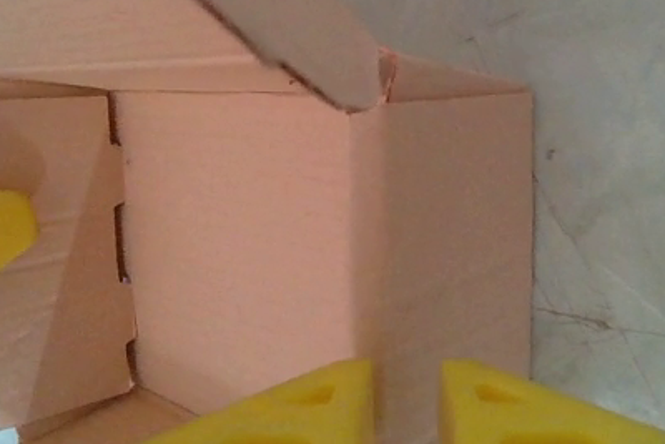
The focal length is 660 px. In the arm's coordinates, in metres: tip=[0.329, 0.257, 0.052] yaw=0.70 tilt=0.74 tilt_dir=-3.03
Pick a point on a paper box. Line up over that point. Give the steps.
Paper box: at (275, 195)
Going straight down, the gripper lands at: (480, 347)
Gap right in the picture ≈ -0.068 m
Gap up in the picture ≈ 0.018 m
Picture right, in the arm's axes = (cos(yaw), sin(yaw)) = (cos(0.70), sin(0.70)) = (0.765, 0.644)
Picture up, in the arm's axes = (-sin(yaw), cos(yaw)) = (-0.644, 0.765)
Move = gap right × picture right + gap up × picture up = -0.068 × (0.765, 0.644) + 0.018 × (-0.644, 0.765) = (-0.064, -0.030) m
Goal = tip + move = (0.329, 0.257) + (-0.064, -0.030) = (0.265, 0.227) m
Length of the move = √((-0.064)² + (-0.030)²) = 0.071 m
Already lined up (within 0.02 m)? 0.071 ≥ 0.02, so no
